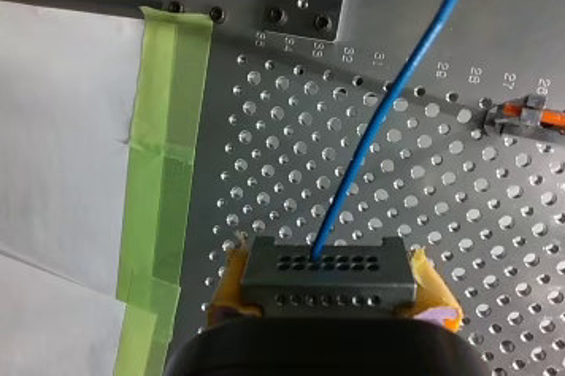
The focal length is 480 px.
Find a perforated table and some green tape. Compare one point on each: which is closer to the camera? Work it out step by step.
Perforated table: pixel (459, 234), depth: about 31.0 cm
Green tape: pixel (161, 154), depth: about 34.5 cm
Comparison: 31.0 < 34.5
Answer: perforated table
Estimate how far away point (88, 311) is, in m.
0.380
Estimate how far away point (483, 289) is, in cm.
31.3
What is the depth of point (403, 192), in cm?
31.3
